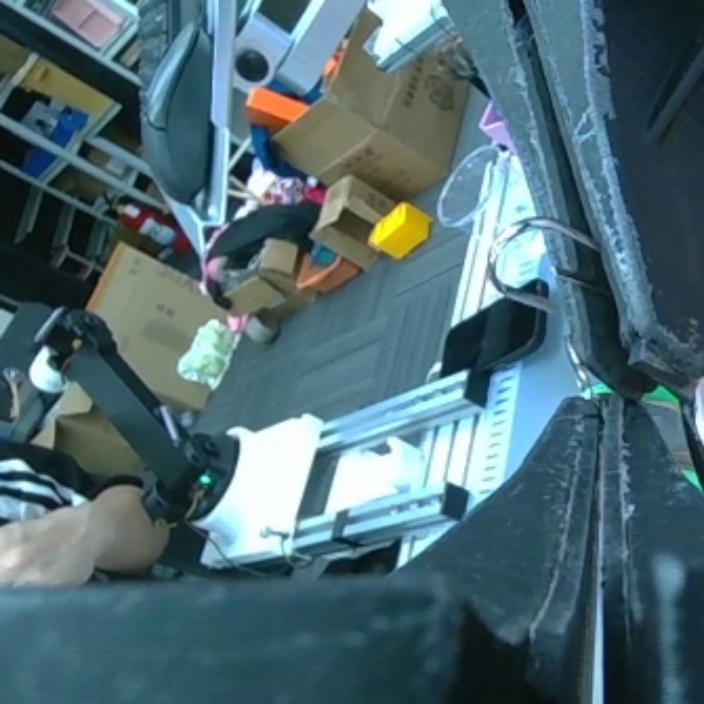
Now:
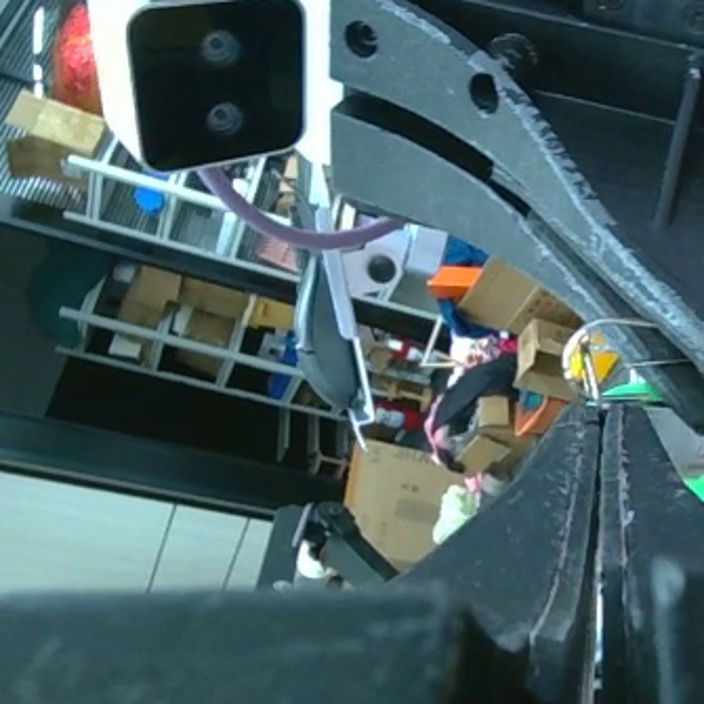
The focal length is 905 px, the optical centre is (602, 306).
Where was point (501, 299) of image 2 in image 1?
[320, 144]
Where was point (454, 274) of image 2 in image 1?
[277, 102]
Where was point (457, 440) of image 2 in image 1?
[231, 275]
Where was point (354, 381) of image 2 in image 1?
[201, 181]
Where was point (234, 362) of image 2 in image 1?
out of view
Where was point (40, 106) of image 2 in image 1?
out of view
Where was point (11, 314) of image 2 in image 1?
out of view
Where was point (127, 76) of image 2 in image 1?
moved
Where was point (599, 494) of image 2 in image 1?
on the gripper
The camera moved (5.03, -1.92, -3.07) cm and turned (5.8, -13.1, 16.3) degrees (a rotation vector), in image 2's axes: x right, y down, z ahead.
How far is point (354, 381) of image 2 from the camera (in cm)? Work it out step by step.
Match in image 1: (201, 181)
Lens distortion: small
Corrected for the turn = (201, 181) rotated by (-5.8, 13.1, -16.3) degrees = (423, 359)
Disparity in x = 423 - 354 = 69 px
Pixels from centre = 423 - 602 = -179 px
Depth = (focal length × move right - pixels from centre × move ahead) / disparity = (905 × 5.03 - (-179) × (-3.07)) / 69 = (4552.15 - 549.53) / 69 = 4002.62 / 69 = 58.0 cm
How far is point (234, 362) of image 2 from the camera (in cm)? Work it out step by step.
Match in image 1: out of view, so can't triangulate
Depth ≈ 449.3 cm
